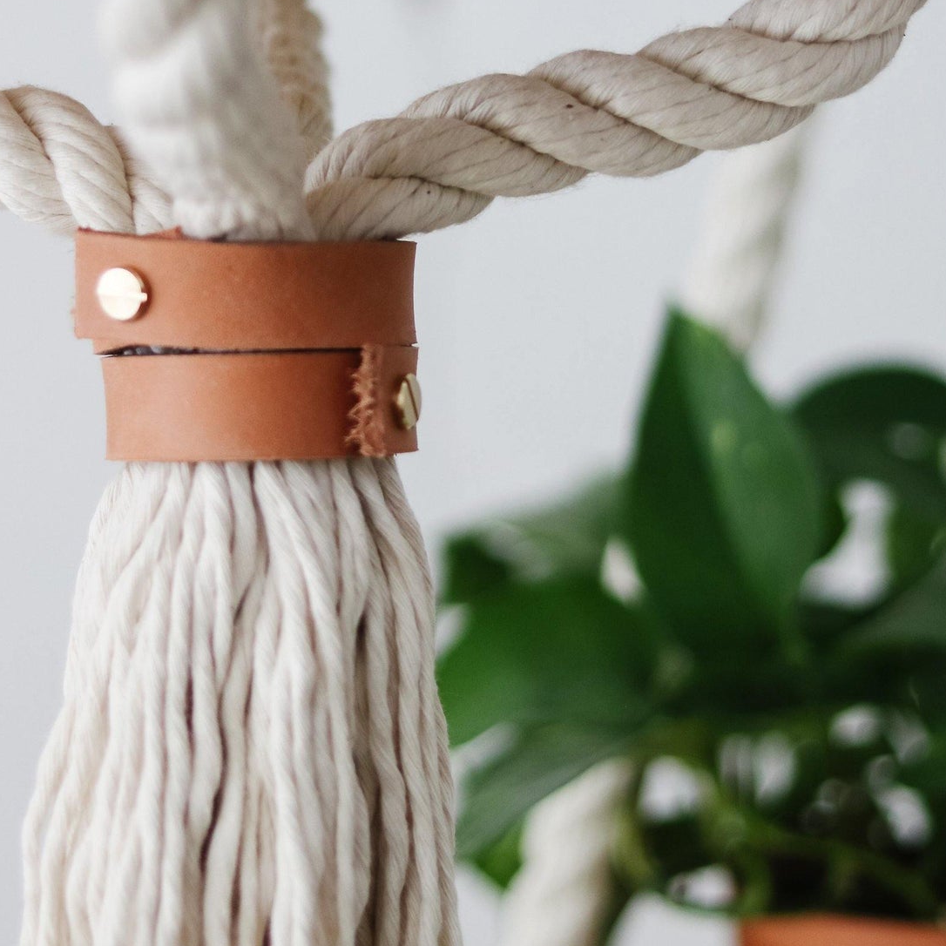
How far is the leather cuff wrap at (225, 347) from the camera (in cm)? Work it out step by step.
Edges: (75, 331), (416, 334)
True span ≈ 5.5 cm
Apparent span = sqrt((416 - 75)^2 + (334 - 331)^2) = 341 px
Focal length ≈ 4040 px
Distance from the camera = focal length * true span / apparent span = 4040 * 5.5 / 341 = 65.2 cm
